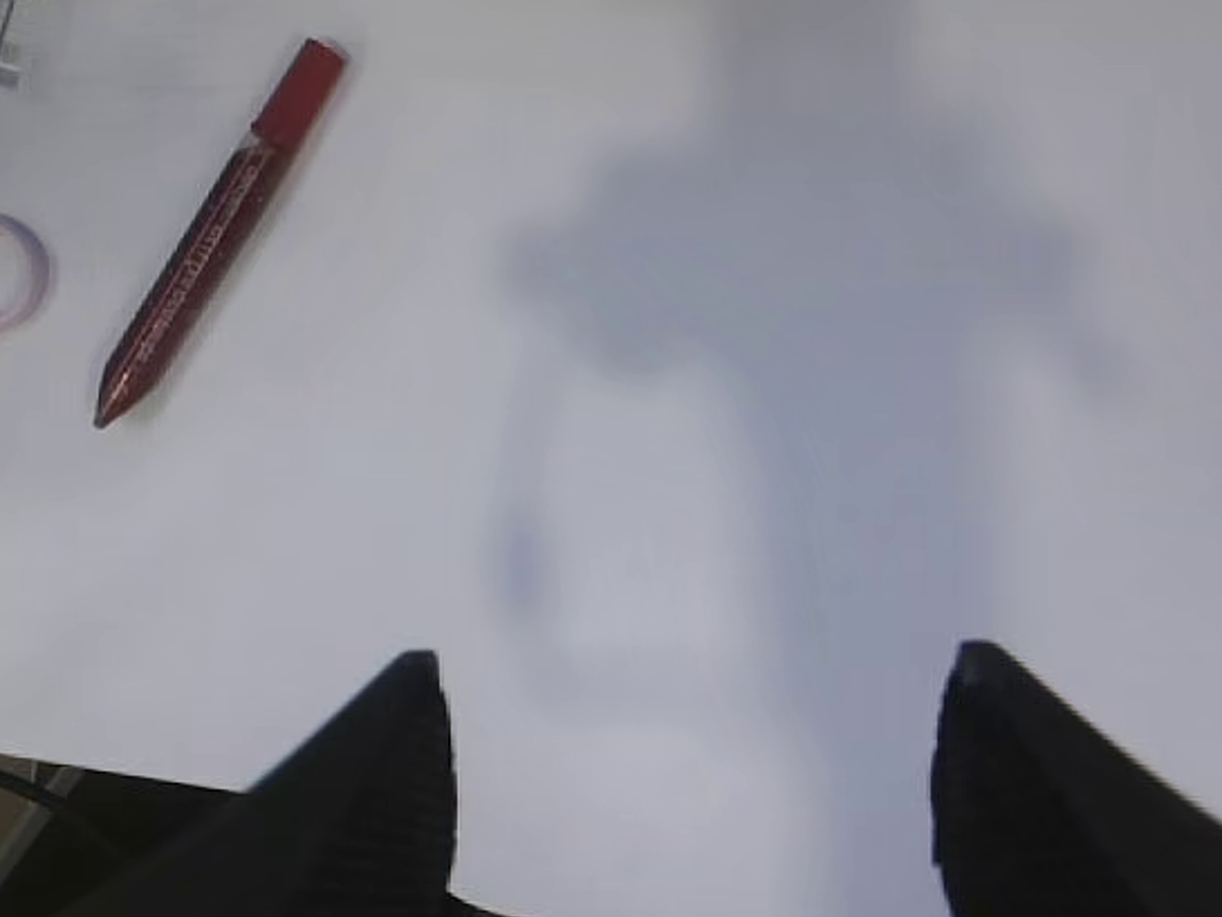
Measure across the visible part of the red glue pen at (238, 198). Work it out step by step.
True span ≈ 13.1 cm
Edges: (99, 428), (332, 45)
Span in pixels = √((332 − 99)² + (428 − 45)²) = 448 px
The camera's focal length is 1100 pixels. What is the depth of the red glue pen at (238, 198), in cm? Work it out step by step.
Depth = focal length × true span ÷ span in pixels = 1100 × 13.1 ÷ 448 = 32.2 cm
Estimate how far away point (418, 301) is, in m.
0.332
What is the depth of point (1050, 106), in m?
0.327
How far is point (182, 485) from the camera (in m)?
0.335
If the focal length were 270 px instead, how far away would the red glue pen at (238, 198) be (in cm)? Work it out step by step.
Depth = focal length × true span ÷ span in pixels = 270 × 13.1 ÷ 448 = 7.9 cm
